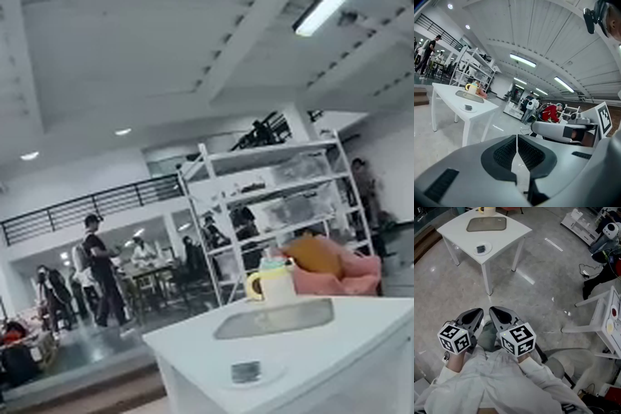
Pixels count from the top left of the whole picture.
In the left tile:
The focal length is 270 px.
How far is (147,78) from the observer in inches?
115.98

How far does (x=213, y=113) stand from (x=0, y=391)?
13.127 ft

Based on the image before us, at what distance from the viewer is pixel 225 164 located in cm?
297.4

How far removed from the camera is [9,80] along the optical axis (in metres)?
2.03

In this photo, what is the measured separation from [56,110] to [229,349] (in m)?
2.93

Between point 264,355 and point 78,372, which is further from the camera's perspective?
point 78,372

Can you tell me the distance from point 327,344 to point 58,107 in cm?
305.9

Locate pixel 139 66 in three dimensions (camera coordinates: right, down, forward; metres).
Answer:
(-0.594, -1.418, 2.724)

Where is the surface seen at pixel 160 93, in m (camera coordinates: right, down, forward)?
(-0.479, -1.324, 3.265)

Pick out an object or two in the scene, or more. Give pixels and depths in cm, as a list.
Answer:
- plate [269,372]: 49.3 cm

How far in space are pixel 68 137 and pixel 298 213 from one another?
257.9 centimetres

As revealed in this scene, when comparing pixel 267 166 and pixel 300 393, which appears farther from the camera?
pixel 267 166

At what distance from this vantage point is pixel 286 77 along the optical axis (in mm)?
3810

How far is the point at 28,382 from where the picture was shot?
1994 millimetres

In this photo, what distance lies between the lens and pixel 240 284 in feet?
8.51

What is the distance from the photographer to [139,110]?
10.418 feet

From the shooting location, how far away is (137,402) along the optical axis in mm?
1764

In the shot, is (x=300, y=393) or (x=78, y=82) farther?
(x=78, y=82)
